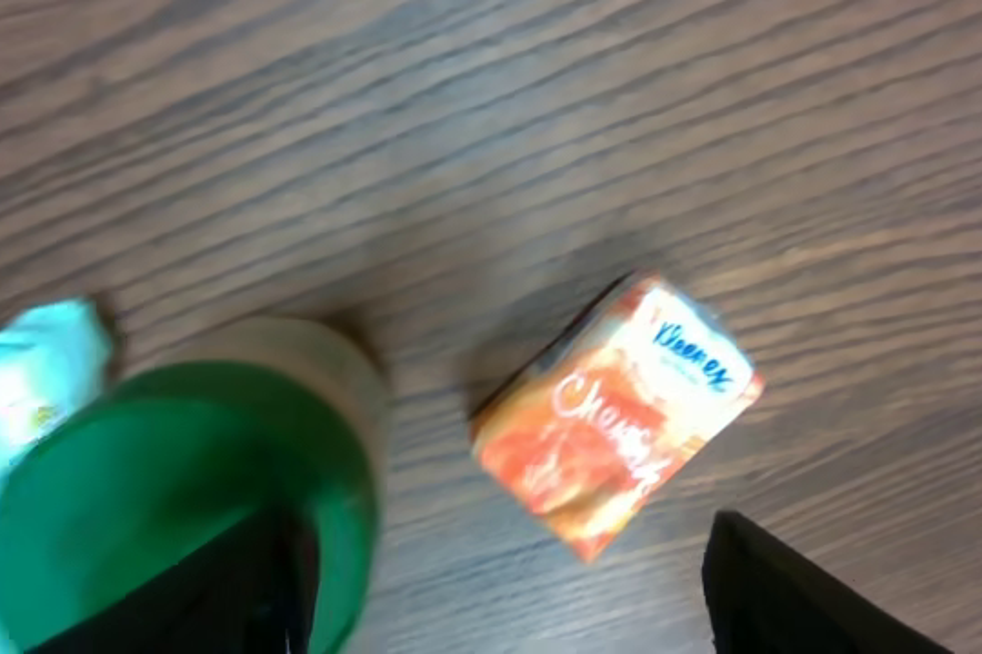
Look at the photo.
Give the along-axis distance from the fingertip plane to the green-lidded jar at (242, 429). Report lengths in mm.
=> 11
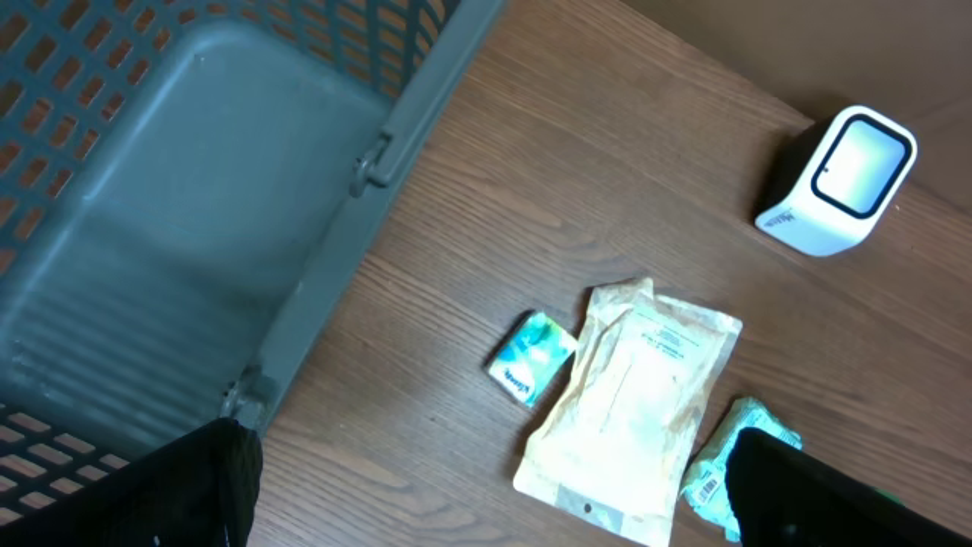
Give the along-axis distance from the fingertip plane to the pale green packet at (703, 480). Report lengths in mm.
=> 255
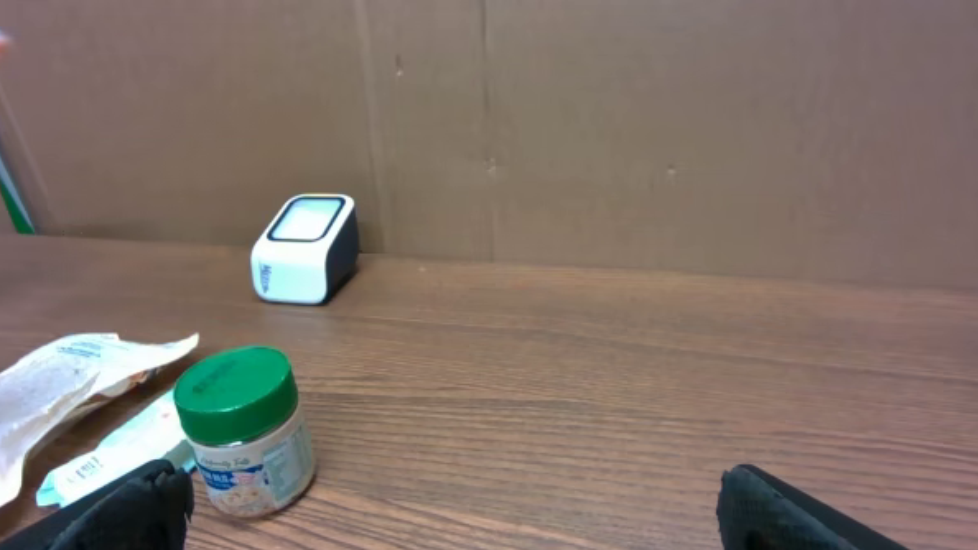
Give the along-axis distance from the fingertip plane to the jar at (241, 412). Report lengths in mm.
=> 162
